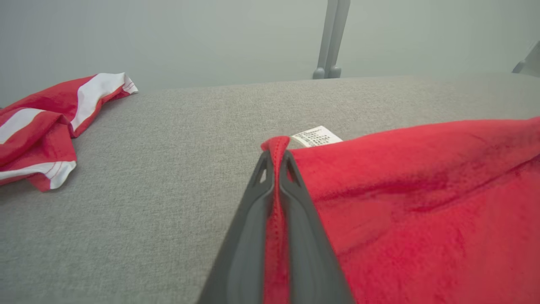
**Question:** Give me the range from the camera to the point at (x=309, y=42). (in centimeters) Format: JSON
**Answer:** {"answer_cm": 55.7}

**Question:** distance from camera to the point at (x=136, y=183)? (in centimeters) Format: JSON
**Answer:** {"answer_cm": 18.4}

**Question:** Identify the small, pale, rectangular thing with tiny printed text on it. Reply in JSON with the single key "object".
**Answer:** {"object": "fabric care label"}

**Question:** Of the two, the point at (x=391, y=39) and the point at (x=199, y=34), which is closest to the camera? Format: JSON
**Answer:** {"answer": "point at (x=199, y=34)"}

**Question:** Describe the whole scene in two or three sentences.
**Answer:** A dark two-fingered gripper is holding the edge of a bright red cloth that lies on a grey, textured surface. Another piece of fabric, red with white bands, lies at the left. Behind the surface is a plain, pale grey-green background with a slim grey upright piece near the top.

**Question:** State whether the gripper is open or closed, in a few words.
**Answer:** Closed, pinching some fabric

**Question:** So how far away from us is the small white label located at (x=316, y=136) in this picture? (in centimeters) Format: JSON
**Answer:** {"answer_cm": 22.6}

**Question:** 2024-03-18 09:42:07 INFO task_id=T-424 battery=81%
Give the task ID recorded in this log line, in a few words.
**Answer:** T-424

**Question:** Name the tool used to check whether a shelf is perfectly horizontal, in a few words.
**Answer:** A spirit level

